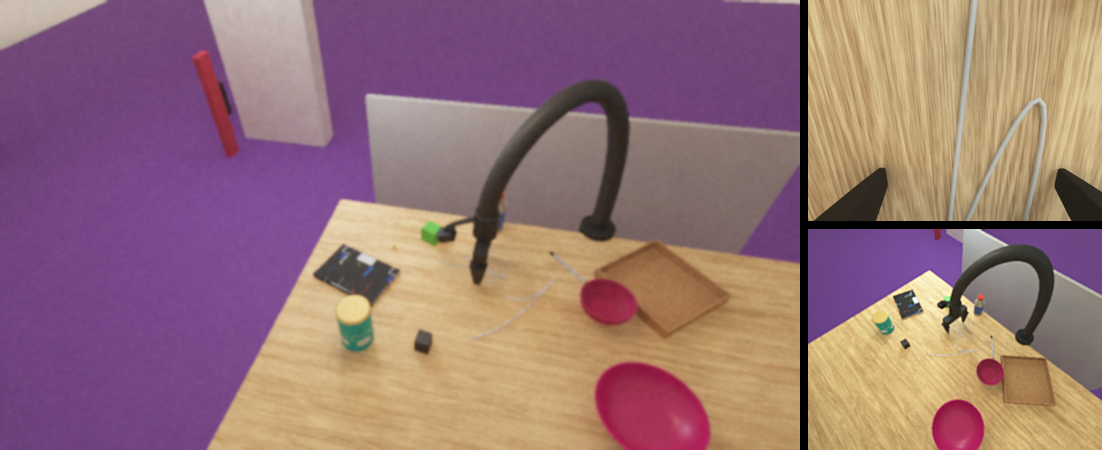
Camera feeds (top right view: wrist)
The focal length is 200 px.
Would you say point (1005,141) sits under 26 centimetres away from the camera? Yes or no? Yes
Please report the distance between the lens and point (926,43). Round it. 9 centimetres
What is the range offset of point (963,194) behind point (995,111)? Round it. 2 centimetres
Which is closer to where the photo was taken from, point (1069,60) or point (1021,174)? Point (1069,60)
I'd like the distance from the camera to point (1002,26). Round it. 9 centimetres
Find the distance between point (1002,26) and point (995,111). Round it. 4 centimetres
